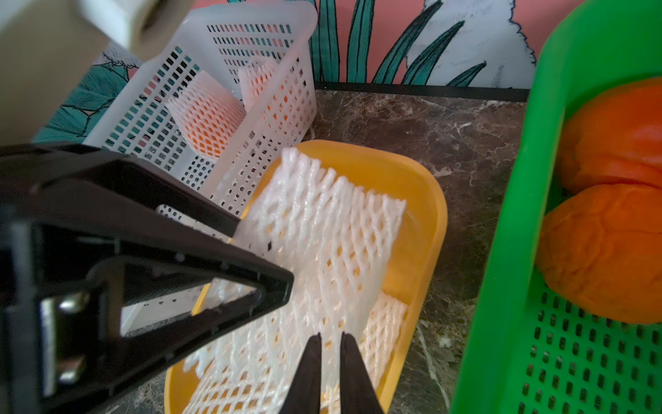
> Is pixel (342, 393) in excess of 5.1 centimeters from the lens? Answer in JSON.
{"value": true}
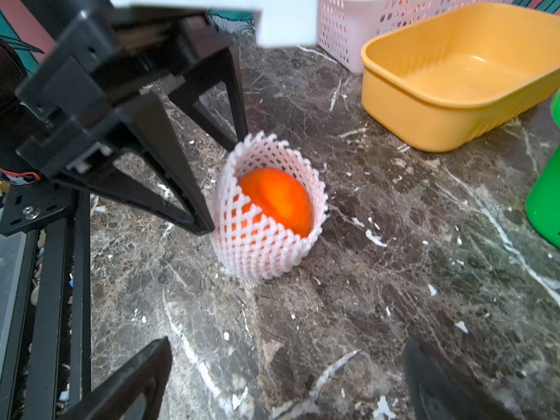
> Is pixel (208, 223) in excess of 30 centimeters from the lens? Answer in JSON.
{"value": false}
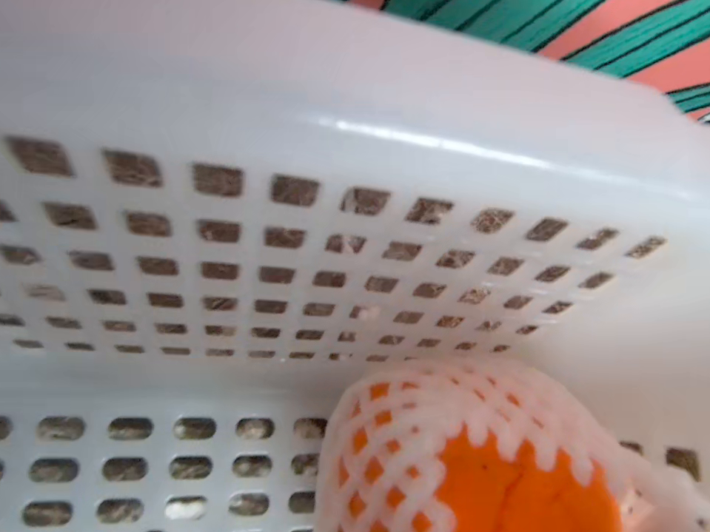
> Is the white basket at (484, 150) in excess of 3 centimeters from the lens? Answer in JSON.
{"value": true}
